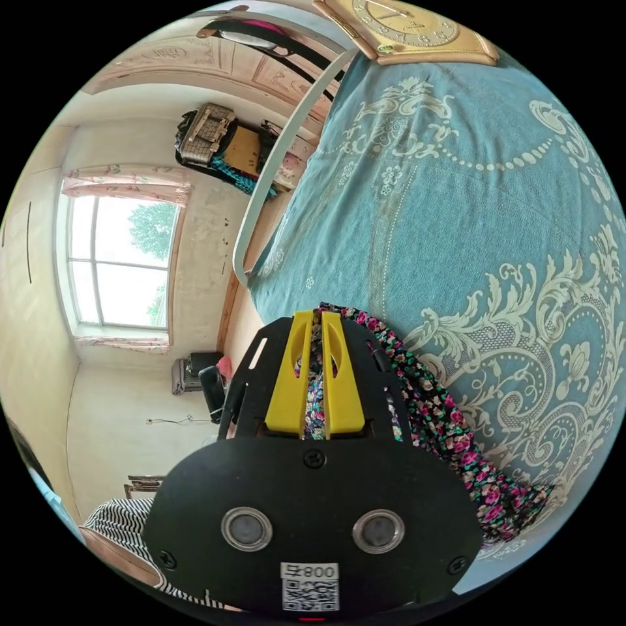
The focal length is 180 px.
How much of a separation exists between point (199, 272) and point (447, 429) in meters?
3.37

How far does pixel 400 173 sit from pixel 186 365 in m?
4.32

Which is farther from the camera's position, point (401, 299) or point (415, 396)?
point (401, 299)

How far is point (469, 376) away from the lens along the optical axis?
16.0 cm

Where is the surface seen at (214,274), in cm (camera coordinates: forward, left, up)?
(280.6, 173.7, 78.7)

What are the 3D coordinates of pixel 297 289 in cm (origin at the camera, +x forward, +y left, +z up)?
(42.2, 4.2, 7.1)

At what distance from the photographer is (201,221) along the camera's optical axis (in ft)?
6.98

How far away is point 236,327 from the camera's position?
3.06 m

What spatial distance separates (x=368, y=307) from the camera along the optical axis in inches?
10.91

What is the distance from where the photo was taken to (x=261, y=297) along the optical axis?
0.57m

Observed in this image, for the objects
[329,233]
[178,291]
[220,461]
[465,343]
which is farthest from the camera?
[178,291]

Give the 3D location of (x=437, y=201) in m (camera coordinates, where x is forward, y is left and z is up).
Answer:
(0.187, -0.169, 0.163)

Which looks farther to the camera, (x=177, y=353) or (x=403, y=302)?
(x=177, y=353)

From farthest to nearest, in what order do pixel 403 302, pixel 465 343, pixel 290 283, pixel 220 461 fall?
pixel 290 283, pixel 403 302, pixel 465 343, pixel 220 461

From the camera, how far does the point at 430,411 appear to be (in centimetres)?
16.4

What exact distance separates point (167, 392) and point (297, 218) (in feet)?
14.37

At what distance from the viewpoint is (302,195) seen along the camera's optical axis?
0.43 meters

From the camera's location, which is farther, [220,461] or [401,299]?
[401,299]

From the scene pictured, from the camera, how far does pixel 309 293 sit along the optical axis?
0.39 metres

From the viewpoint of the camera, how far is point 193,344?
3336 mm

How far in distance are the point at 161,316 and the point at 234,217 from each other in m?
2.40

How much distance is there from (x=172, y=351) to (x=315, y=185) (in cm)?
416.8

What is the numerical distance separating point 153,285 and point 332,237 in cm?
361.3
